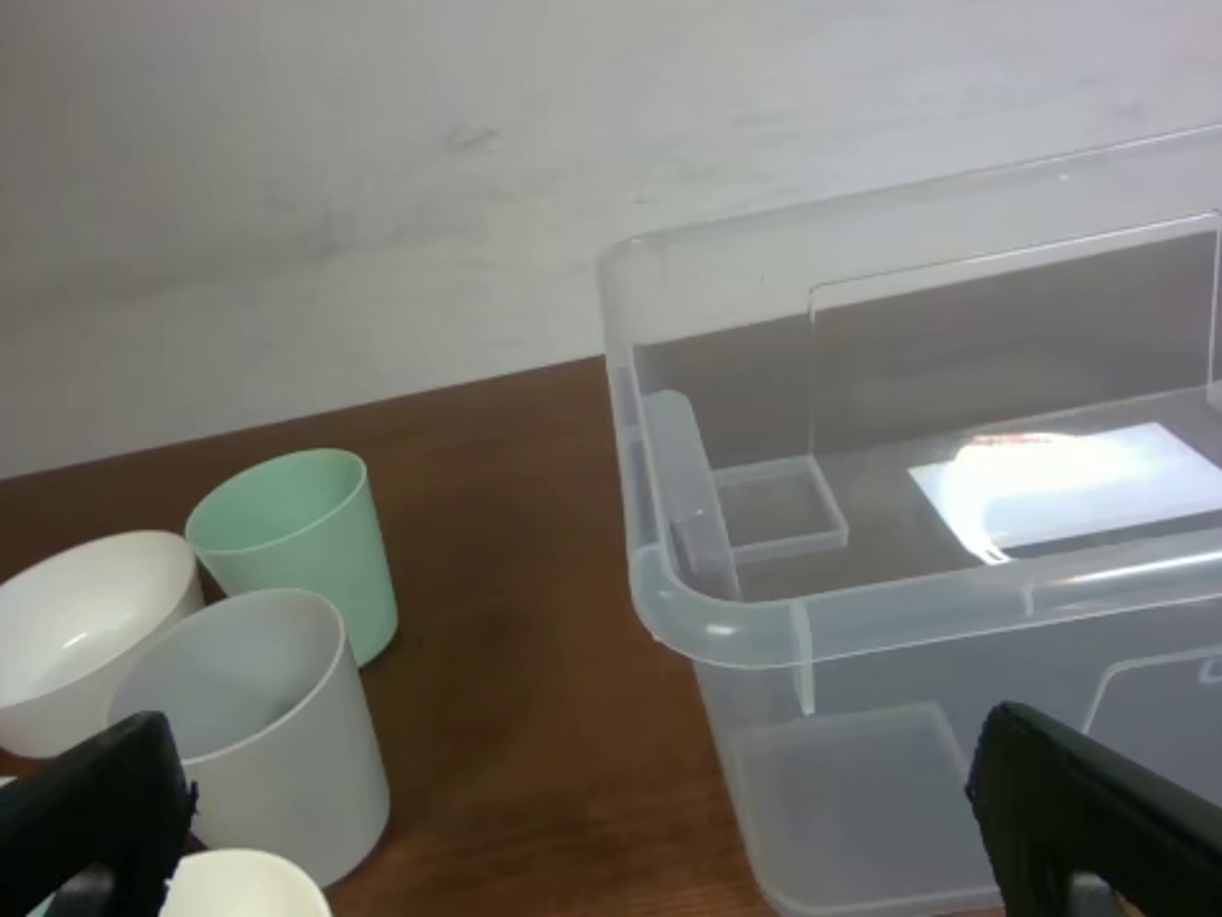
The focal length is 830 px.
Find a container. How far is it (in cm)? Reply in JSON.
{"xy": [1006, 390], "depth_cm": 41.9}
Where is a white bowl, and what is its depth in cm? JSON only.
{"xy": [29, 661], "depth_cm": 39.7}
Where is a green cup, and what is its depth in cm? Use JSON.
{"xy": [255, 520], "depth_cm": 37.1}
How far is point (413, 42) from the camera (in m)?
0.517
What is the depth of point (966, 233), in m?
0.377
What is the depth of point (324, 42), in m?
0.514
